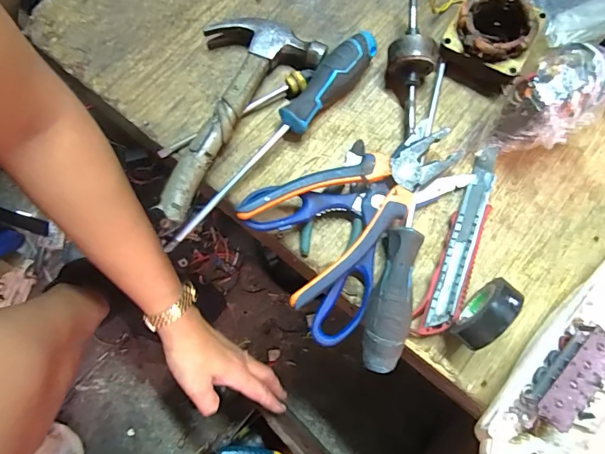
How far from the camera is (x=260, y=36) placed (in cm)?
38.2

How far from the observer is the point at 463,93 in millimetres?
392

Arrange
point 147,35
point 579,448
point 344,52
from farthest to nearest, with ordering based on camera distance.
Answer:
point 147,35 → point 344,52 → point 579,448

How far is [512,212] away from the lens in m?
0.36

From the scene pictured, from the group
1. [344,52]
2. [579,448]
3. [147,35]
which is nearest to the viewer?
[579,448]

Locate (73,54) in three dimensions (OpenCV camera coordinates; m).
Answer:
(-0.217, -0.164, 0.404)

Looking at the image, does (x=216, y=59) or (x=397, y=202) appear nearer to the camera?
(x=397, y=202)

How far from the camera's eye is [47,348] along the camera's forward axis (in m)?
0.32

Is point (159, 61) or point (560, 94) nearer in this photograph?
point (560, 94)

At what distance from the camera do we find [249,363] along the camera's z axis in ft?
1.57

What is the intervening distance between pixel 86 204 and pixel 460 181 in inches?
12.55

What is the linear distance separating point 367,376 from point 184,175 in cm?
44.8

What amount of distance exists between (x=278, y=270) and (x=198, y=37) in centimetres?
32.1

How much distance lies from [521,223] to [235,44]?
311 mm

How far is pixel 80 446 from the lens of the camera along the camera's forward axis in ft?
2.00

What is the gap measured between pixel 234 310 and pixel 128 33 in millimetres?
410

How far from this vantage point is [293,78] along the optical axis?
1.237 feet

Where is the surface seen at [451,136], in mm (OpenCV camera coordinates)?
(138, -83, 381)

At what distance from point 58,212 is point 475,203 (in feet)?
1.15

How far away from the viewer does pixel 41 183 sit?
0.34 meters

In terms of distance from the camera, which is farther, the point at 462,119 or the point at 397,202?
the point at 462,119

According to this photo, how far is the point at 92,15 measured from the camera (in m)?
0.41

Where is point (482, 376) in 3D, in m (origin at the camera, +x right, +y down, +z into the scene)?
(0.145, 0.119, 0.333)
